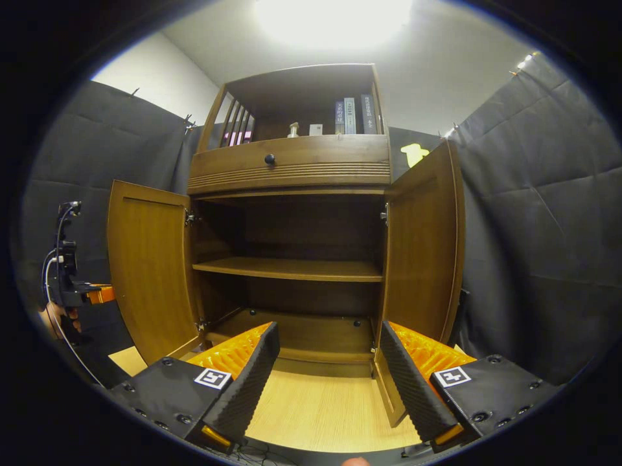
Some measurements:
What is the distance between the camera and the point near (268, 158)? Answer: 18.3 inches.
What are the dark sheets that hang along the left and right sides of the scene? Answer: They are dark fabric curtains.
If you measured from the camera, would the wooden shoe cabinet near (292, 171) or the spot at (499, 239) be closer? Answer: The wooden shoe cabinet near (292, 171).
Estimate how far from the lens the spot at (431, 98) is. Answer: 44.1 inches.
Now find how far the point near (268, 158) is from the wooden shoe cabinet near (292, 171). Answer: 2.8 inches.
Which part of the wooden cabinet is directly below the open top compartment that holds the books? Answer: A drawer
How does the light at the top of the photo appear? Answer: It is very bright and overexposed, washing out to white.
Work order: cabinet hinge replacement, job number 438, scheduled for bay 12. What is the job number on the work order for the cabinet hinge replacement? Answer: Job number 438
